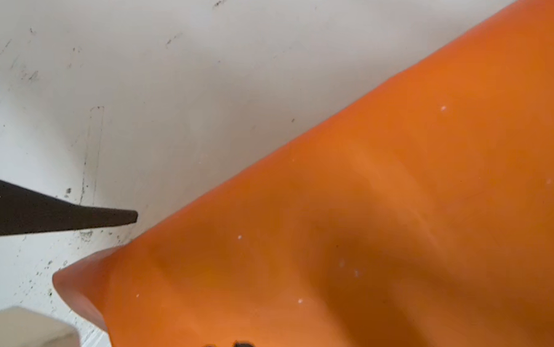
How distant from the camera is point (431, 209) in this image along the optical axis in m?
0.130

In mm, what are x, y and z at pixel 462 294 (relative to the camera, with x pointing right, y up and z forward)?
(49, -30, 124)

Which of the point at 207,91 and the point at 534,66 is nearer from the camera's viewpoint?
the point at 534,66

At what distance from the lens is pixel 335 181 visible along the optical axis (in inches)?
5.51

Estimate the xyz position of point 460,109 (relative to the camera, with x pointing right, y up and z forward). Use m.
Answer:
(0.055, 0.019, 0.133)

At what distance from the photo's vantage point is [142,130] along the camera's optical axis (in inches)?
10.53

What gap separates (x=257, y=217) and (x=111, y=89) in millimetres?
193

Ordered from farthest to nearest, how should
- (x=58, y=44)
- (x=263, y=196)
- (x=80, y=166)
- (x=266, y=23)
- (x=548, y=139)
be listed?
(x=58, y=44), (x=80, y=166), (x=266, y=23), (x=263, y=196), (x=548, y=139)

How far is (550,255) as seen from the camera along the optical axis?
0.120 m

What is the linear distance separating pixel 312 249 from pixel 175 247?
53mm

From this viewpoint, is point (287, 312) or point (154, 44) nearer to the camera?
point (287, 312)

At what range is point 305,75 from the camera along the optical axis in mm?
238

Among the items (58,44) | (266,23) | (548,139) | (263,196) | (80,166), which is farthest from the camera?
(58,44)

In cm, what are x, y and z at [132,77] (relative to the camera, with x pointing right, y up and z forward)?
(-10.5, 6.5, 28.1)

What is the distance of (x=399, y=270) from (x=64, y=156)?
0.250 meters

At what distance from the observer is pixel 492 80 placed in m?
0.133

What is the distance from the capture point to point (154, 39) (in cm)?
28.3

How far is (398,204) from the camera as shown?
5.21 inches

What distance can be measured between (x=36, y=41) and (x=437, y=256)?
346 millimetres

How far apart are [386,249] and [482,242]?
0.99 inches

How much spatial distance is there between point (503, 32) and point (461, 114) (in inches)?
1.20

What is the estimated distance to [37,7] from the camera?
33.6 cm

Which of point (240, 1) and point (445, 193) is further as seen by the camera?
point (240, 1)
